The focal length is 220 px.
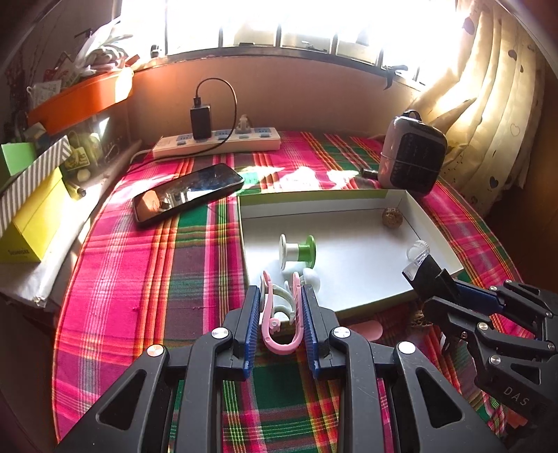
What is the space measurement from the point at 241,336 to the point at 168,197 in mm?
247

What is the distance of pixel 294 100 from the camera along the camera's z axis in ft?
1.509

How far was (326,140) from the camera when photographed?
470 mm

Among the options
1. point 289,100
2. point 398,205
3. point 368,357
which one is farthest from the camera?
point 289,100

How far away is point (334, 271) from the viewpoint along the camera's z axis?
212 millimetres

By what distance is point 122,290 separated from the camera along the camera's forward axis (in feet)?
0.571

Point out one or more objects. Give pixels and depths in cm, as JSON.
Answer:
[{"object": "pink case", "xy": [365, 329], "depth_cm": 14.8}, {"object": "green-and-white box", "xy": [362, 199], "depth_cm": 26.8}, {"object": "pink clip", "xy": [276, 331], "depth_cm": 11.0}, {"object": "plaid cloth", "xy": [139, 261], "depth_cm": 20.2}, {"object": "charger", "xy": [201, 121], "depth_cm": 34.5}, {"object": "phone", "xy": [188, 194], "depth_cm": 26.6}]

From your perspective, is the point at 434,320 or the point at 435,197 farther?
the point at 435,197

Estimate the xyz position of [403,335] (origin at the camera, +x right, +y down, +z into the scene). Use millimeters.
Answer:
(120, 95, 166)

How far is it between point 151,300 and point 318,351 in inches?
6.77

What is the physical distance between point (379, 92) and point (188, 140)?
50.1 cm

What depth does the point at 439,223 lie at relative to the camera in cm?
28.9

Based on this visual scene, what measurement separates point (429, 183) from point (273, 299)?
0.346 meters

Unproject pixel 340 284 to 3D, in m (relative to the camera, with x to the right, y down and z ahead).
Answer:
(0.061, 0.047, 0.202)

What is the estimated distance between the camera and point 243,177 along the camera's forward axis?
31.9 centimetres

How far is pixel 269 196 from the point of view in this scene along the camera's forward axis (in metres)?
0.238

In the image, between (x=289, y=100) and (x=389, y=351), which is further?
(x=289, y=100)

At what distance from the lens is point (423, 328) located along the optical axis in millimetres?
148
